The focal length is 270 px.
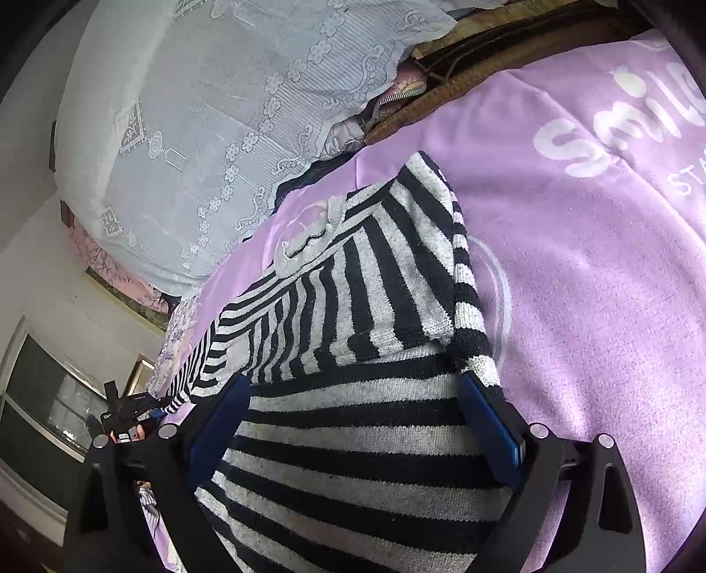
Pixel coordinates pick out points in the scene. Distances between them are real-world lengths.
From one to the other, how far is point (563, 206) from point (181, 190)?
87.3cm

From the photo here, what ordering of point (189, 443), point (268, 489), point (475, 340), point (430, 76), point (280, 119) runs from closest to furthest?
point (189, 443)
point (475, 340)
point (268, 489)
point (430, 76)
point (280, 119)

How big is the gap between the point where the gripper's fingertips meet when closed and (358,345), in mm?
33

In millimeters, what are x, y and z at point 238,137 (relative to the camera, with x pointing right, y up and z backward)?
(-282, 380, -531)

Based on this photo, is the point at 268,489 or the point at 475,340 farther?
the point at 268,489

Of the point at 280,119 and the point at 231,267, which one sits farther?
the point at 231,267

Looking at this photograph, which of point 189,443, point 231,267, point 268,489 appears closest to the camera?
point 189,443

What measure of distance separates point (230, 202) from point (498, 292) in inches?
29.35

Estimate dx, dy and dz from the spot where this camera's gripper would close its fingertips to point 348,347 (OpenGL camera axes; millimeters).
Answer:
(-5, 2, -38)

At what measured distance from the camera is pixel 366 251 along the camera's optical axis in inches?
8.74

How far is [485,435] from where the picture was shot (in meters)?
0.08

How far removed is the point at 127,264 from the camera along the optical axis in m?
0.90

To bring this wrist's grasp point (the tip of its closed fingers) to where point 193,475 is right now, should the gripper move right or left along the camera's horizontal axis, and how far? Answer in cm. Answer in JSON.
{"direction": "left", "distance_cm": 5.1}

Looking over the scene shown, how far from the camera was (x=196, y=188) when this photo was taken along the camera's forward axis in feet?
2.11

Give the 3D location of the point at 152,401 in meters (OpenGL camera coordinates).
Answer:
(-0.420, -0.229, -0.404)

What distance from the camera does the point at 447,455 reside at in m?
0.09

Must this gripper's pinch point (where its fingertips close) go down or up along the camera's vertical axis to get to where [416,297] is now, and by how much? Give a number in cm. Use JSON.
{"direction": "up", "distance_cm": 3.3}

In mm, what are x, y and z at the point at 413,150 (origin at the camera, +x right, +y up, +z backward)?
(65, 153, -255)

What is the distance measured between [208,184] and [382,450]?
2.532 ft

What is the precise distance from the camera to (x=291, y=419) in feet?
0.56

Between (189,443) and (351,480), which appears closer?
(189,443)

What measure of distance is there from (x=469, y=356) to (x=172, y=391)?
653 millimetres

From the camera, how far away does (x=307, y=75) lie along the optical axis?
39.4cm

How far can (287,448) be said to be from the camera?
0.15 meters

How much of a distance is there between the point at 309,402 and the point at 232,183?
26.18 inches

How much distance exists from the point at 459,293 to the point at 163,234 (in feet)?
3.27

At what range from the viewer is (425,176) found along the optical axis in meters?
0.19
